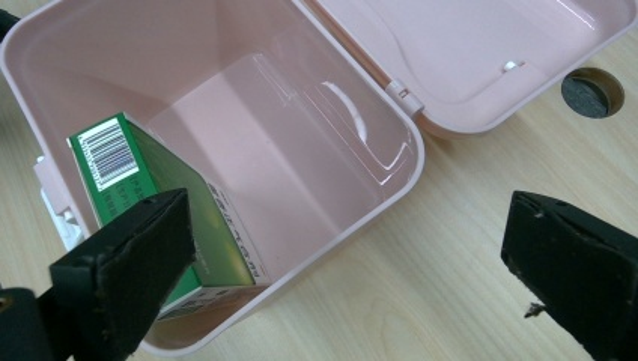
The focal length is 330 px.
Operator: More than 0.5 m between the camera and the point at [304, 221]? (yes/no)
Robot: No
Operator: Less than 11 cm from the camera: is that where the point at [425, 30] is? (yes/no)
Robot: No
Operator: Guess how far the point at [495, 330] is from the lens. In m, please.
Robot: 0.240 m
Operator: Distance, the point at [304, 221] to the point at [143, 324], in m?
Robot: 0.206 m
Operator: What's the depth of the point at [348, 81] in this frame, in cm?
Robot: 18.2 cm
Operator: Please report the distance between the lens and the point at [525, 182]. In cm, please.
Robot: 26.7 cm
